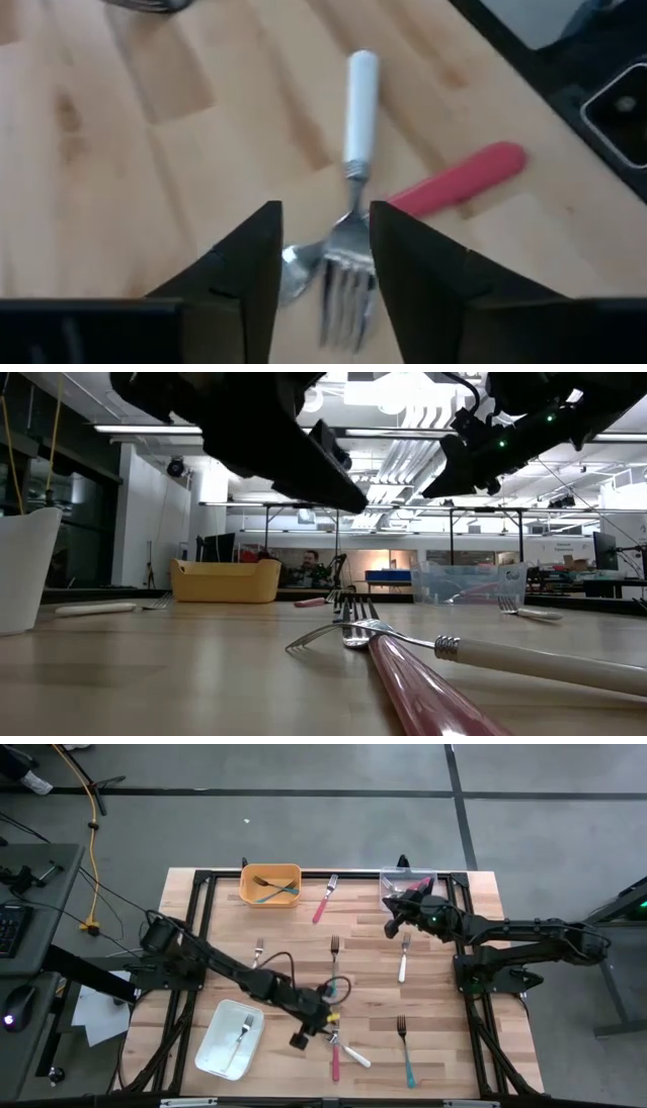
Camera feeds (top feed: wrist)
Question: What's the remaining forward stroke to the white-handled fork at [361, 102]? Use mm. A rough figure will do.
Answer: ~122 millimetres.

Question: How far must the arm move sideways so the gripper is aligned with the white-handled fork at [361, 102]? Use mm. A rough figure will do.
Answer: 27 millimetres to the right.

Question: The white-handled fork at [361, 102]: how far above or below the gripper axis, as the wrist camera sees it? Use mm. A rough figure will do.
Answer: 6 millimetres up.

Question: what depth is the red-handled fork at [461, 177] at
Use mm. A rough figure will do.
Answer: ~201 millimetres.

Question: Compared with the jaws, is the red-handled fork at [461, 177] on the left or the right?
Answer: Right.

